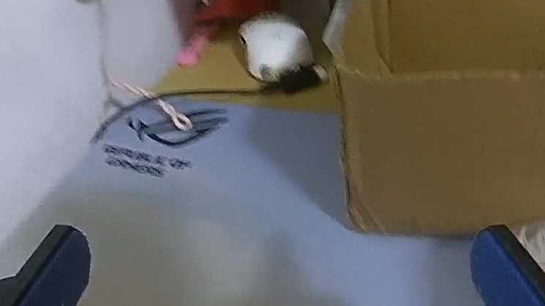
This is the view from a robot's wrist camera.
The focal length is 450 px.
How far does the camera sit from the cardboard box (cm)? No need to be exact. Just the number.

17

Edge to edge, how wide is the white mouse (cm)? No need to be exact. Just the number.

6

Please report the distance between the lens and the white mouse. I need it in cm. No need to be exact. Just the number.

41

Please estimate how far the white mouse near 277,45 lies from the cardboard box near 513,98. I need it in cm. No need to be exact. Just the number.

27

